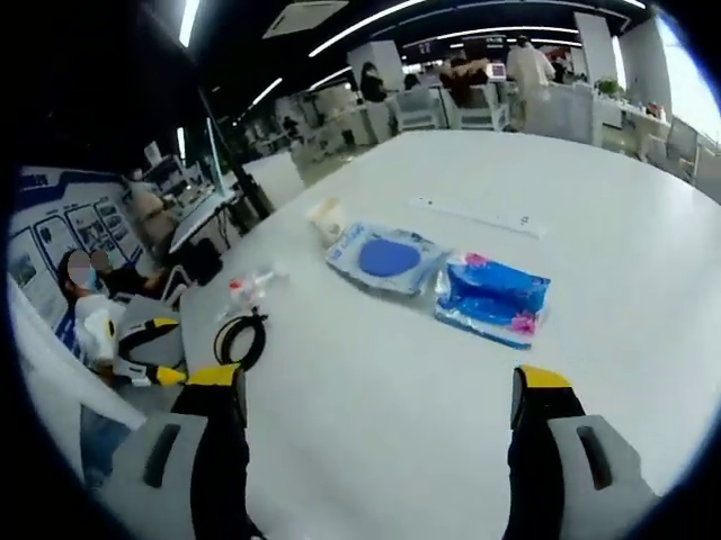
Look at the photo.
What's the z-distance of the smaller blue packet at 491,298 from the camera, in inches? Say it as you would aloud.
ten inches
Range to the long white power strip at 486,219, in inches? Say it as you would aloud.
fifteen inches
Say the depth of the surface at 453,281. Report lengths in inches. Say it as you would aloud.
eleven inches
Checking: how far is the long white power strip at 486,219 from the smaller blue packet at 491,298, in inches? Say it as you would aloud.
seven inches
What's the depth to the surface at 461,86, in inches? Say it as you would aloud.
sixty-seven inches
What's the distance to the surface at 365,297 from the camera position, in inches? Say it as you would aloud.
thirteen inches
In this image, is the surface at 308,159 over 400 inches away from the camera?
no
